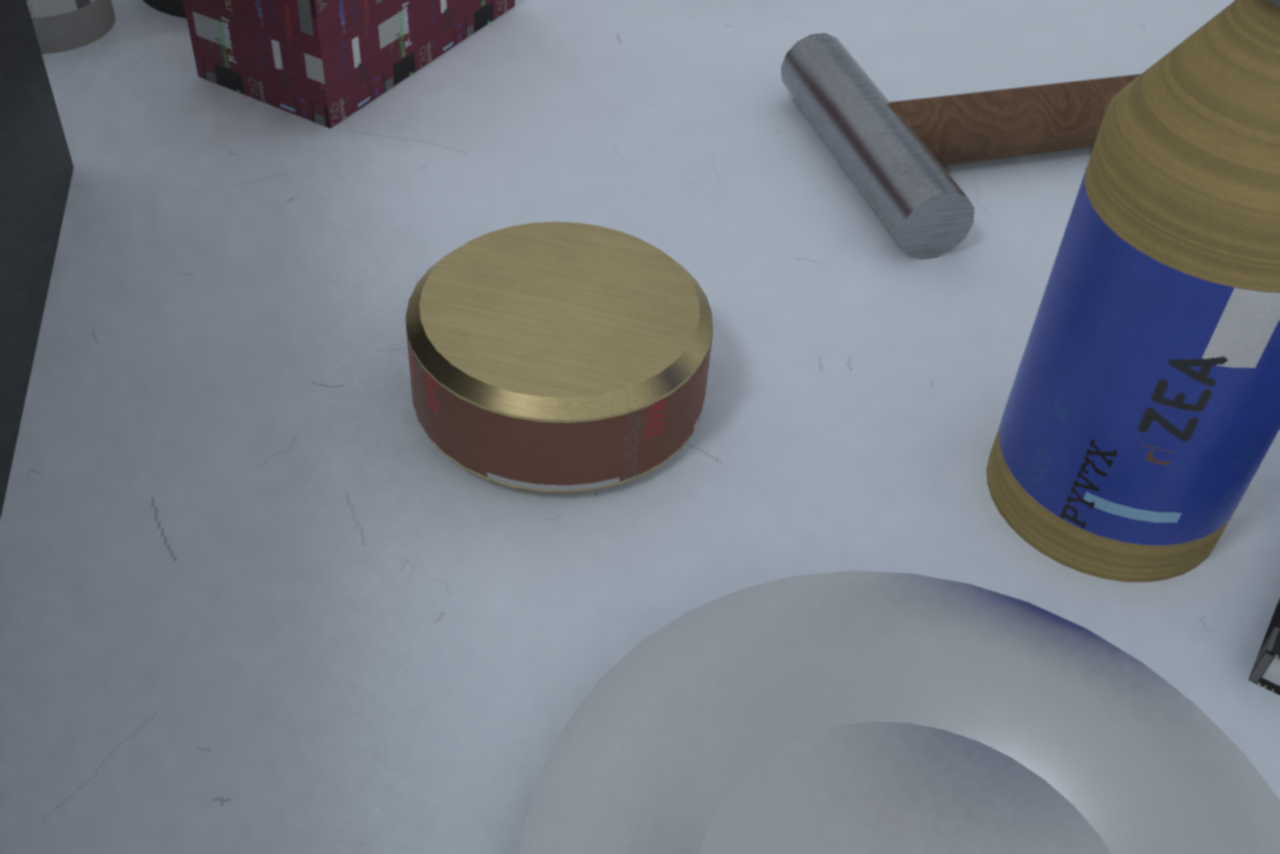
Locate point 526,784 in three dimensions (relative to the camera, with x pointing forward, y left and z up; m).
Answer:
(0.294, 0.025, -0.080)

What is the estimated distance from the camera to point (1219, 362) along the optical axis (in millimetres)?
294

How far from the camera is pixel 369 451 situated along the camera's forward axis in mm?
366

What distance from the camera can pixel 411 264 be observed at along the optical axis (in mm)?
428

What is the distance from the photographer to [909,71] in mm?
539

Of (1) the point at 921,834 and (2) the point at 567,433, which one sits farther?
(2) the point at 567,433

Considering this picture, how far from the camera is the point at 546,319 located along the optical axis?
0.357 m

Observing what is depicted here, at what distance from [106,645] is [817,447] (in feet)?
0.639

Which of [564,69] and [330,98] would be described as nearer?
[330,98]

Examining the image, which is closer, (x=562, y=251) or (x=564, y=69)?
(x=562, y=251)

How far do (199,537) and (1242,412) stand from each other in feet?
0.847

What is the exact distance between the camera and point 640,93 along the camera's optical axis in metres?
0.515

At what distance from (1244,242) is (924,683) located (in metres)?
0.120

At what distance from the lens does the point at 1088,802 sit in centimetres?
29.3

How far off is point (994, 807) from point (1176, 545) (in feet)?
0.303

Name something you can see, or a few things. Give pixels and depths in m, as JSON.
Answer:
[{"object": "hammer", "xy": [936, 127], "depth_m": 0.467}]

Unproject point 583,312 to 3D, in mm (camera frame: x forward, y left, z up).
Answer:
(360, 15, 31)

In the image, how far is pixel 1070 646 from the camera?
0.313 meters
